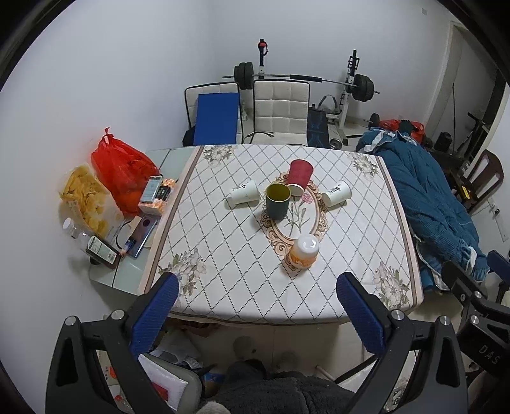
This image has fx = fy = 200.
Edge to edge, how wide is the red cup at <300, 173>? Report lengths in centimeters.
roughly 7.3 centimeters

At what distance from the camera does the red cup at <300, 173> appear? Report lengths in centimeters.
63.2 centimeters.

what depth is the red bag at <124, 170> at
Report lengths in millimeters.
The red bag at <124, 170> sits about 572 millimeters away.

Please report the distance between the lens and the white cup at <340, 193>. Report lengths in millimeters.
Its depth is about 593 millimeters.

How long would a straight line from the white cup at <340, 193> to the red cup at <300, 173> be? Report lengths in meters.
Somewhere around 0.152 meters.

